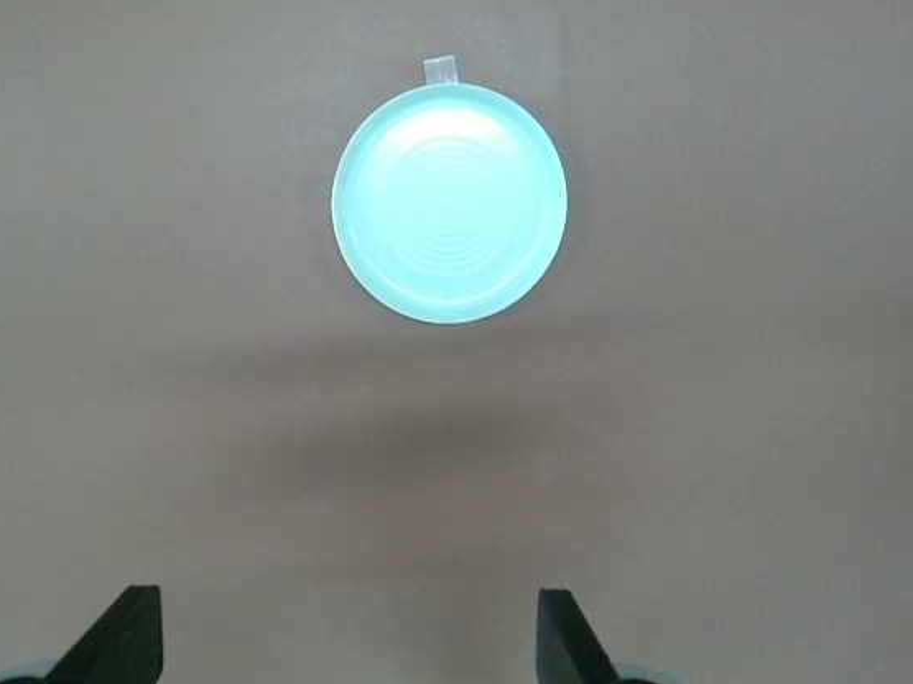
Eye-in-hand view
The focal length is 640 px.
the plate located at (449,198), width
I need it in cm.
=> Roughly 18.6 cm.
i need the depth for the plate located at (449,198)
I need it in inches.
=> I'd estimate 20.0 in.
